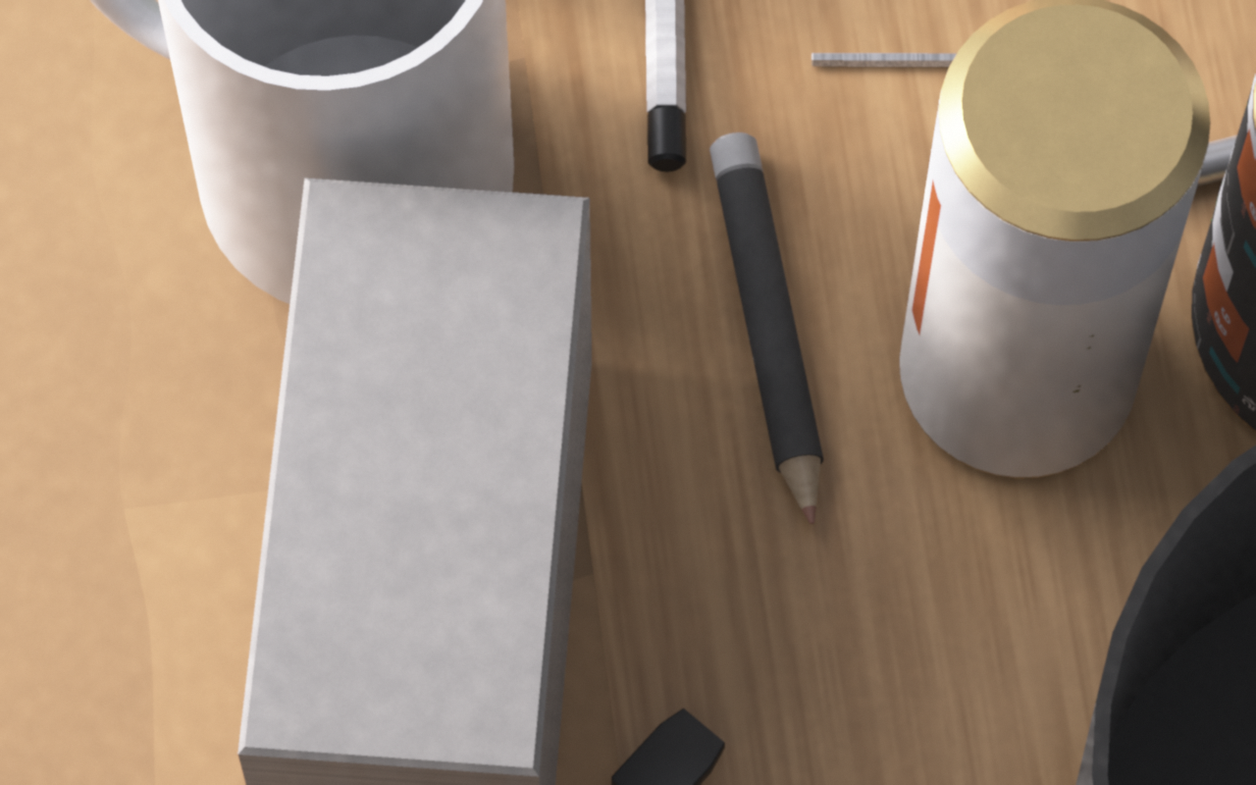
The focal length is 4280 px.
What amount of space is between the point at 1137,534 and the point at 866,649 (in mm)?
66

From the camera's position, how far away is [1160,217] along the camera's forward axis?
0.829 meters

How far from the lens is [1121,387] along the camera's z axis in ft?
2.994

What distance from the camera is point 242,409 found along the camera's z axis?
3.126ft

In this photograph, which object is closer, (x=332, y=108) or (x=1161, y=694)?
(x=332, y=108)

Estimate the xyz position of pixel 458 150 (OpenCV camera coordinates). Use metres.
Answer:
(-0.036, -0.051, 0.908)

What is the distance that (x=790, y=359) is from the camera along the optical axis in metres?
0.946

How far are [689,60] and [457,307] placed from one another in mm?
143

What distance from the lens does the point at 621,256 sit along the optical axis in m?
0.967

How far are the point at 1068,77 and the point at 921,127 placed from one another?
5.75 inches

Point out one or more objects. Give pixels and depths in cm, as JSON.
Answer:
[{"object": "block", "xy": [422, 491], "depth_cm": 85.0}, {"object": "pen", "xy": [768, 316], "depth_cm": 95.0}]

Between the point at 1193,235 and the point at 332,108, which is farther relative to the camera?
the point at 1193,235

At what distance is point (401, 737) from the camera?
2.725 feet

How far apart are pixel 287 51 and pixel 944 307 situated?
0.184 metres

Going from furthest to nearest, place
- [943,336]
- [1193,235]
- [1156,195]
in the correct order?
1. [1193,235]
2. [943,336]
3. [1156,195]

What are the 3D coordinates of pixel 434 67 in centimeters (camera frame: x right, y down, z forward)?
(-3.9, -6.6, 86.5)

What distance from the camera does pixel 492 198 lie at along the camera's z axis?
87.5cm

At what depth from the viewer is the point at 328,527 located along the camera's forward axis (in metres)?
0.847
